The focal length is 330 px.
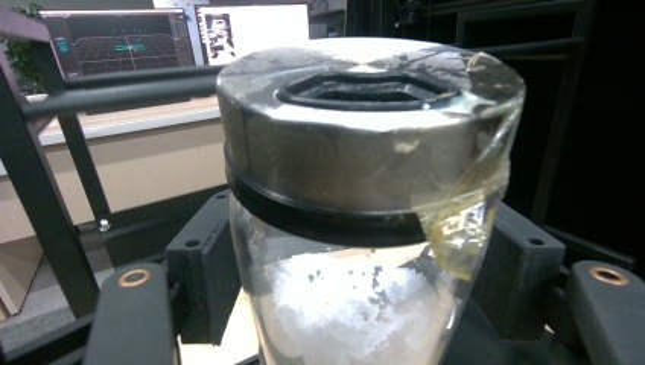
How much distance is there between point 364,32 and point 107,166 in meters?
1.27

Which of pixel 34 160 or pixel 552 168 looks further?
pixel 552 168

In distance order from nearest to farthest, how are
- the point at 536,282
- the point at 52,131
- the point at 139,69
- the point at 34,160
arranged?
1. the point at 536,282
2. the point at 34,160
3. the point at 52,131
4. the point at 139,69

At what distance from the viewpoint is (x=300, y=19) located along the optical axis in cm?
201.3

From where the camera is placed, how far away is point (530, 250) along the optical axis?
0.237 feet

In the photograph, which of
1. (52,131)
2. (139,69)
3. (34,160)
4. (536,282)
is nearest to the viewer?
(536,282)

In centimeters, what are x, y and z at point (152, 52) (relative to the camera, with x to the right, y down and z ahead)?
(-90.5, -70.0, 175.5)

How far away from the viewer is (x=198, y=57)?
1900mm

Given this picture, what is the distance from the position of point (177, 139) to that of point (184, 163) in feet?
0.38

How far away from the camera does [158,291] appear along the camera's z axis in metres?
0.06

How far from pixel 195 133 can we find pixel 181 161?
0.483 feet

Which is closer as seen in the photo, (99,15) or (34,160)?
(34,160)

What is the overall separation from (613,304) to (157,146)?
5.252 feet

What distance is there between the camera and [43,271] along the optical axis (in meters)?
1.67

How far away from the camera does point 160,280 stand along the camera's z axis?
67 mm

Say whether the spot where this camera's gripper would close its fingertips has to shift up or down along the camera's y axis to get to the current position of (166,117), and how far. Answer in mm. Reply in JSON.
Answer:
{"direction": "up", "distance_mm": 288}

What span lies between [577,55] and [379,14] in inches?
44.84

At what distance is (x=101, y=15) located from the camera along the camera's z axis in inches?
62.63

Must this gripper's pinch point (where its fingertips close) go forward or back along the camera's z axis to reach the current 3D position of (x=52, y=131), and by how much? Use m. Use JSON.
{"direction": "forward", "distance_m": 1.145}

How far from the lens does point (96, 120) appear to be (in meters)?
1.36

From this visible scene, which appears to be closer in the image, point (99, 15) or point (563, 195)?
point (563, 195)

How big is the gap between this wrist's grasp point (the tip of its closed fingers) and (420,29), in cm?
136.0

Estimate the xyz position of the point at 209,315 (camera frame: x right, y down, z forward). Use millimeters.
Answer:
(-26, 31, 77)

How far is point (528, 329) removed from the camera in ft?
0.26

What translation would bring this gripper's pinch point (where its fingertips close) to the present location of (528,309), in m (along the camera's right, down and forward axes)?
(0.039, 0.022, -0.037)

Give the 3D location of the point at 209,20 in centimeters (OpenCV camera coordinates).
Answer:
(-63.8, -92.0, 185.7)

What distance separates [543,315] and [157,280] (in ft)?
0.28
